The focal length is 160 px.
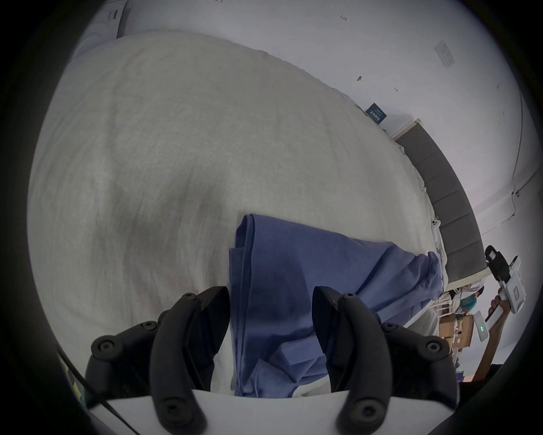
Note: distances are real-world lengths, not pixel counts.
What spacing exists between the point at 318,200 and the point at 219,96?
0.665 ft

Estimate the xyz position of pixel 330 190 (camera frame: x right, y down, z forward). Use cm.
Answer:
(8.0, -3.8, 20.8)

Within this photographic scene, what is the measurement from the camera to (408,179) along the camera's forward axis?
56.0cm

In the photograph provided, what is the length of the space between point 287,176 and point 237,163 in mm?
58

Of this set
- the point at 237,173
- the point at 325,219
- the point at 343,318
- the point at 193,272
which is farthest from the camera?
the point at 325,219

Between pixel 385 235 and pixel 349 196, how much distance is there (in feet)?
0.375

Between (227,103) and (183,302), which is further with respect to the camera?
(227,103)

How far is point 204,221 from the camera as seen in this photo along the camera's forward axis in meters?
0.116

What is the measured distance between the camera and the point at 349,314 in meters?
0.068

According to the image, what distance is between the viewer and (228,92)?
19.5 centimetres

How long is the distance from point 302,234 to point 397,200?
0.399m

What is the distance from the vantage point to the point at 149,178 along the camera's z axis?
0.105 m

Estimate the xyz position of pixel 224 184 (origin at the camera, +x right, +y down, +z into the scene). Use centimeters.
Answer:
(-4.2, -2.9, 13.6)

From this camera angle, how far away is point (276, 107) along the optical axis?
23.1 centimetres

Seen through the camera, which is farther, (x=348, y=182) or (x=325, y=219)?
(x=348, y=182)

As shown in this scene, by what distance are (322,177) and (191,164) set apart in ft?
0.538

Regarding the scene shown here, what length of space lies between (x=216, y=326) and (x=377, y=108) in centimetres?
141.4

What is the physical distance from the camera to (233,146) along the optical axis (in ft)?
0.517

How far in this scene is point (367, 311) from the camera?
6.5 cm

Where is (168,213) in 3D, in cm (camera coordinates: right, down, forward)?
(-7.8, -0.3, 10.4)

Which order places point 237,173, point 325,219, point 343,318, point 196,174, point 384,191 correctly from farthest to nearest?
point 384,191 > point 325,219 > point 237,173 > point 196,174 > point 343,318

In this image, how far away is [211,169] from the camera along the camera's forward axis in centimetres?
13.6

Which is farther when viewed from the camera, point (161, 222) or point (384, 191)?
point (384, 191)
